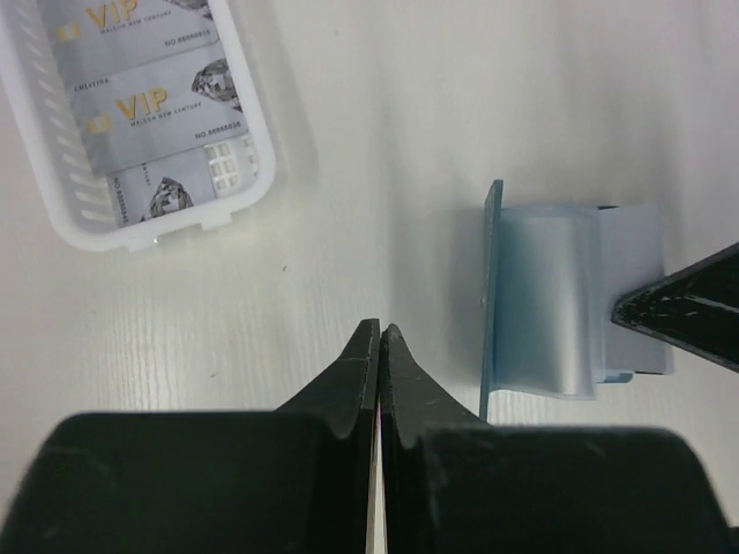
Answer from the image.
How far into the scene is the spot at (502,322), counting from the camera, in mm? 245 mm
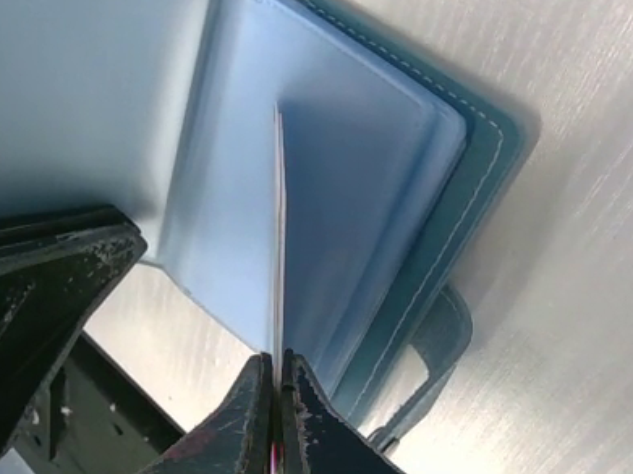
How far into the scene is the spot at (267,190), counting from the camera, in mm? 163 mm
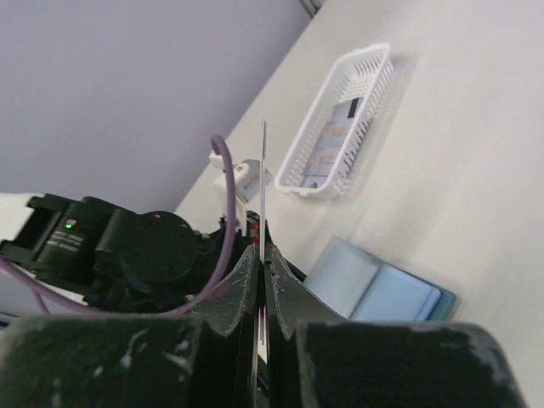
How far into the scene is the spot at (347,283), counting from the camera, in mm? 370 mm
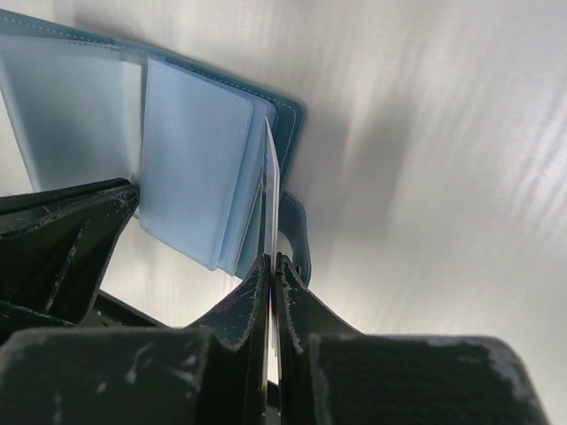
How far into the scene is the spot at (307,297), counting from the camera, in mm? 97 mm
